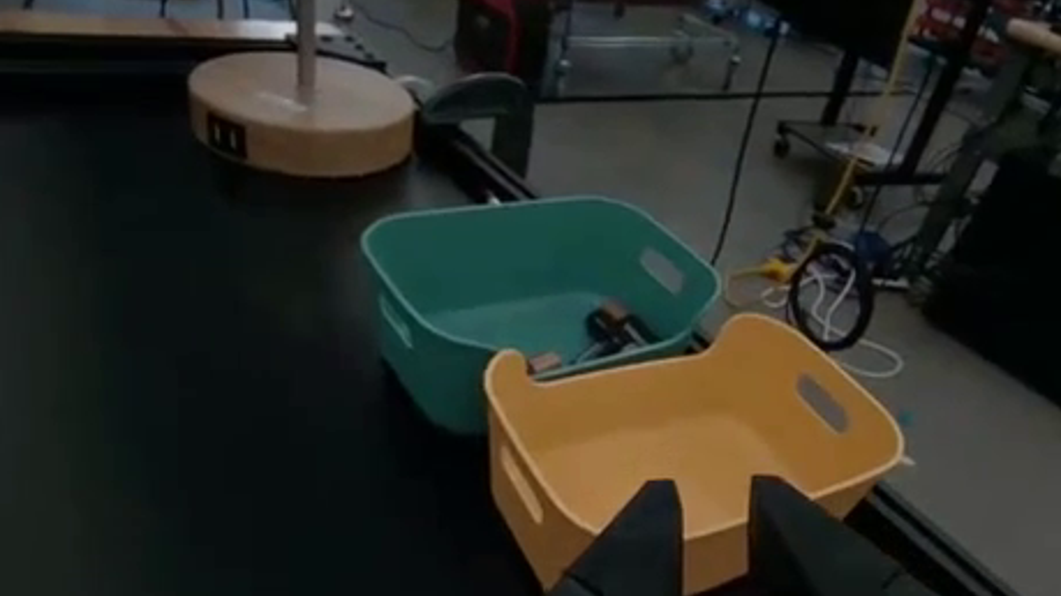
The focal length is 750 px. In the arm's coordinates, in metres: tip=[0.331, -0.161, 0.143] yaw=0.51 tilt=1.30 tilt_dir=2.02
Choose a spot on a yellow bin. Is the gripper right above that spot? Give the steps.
Yellow bin: pixel (689, 437)
Spot straight below the gripper: below the image
Error right in the image ≈ 0.051 m
Error up in the image ≈ 0.191 m
Image right, in the arm's axes = (cos(yaw), sin(yaw)) = (cos(0.51), sin(0.51)) = (0.873, 0.488)
Image up, in the arm's axes = (-sin(yaw), cos(yaw)) = (-0.488, 0.873)
Move = error right * image right + error up * image up = 0.051 * (0.873, 0.488) + 0.191 * (-0.488, 0.873) = (-0.049, 0.192) m
Goal = tip + move = (0.331, -0.161) + (-0.049, 0.192) = (0.282, 0.031) m
Length of the move = sqrt((-0.049)^2 + 0.192^2) = 0.198 m
Lined up (within 0.02 m)? 0.198 >= 0.02, so no
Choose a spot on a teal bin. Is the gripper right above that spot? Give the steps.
Teal bin: pixel (590, 326)
Spot straight below the gripper: below the image
Error right in the image ≈ 0.000 m
Error up in the image ≈ 0.264 m
Image right, in the arm's axes = (cos(yaw), sin(yaw)) = (cos(0.51), sin(0.51)) = (0.873, 0.488)
Image up, in the arm's axes = (-sin(yaw), cos(yaw)) = (-0.488, 0.873)
Move = error right * image right + error up * image up = 0.000 * (0.873, 0.488) + 0.264 * (-0.488, 0.873) = (-0.129, 0.230) m
Goal = tip + move = (0.331, -0.161) + (-0.129, 0.230) = (0.202, 0.069) m
Length of the move = sqrt((-0.129)^2 + 0.230^2) = 0.264 m
Lined up (within 0.02 m)? 0.264 >= 0.02, so no
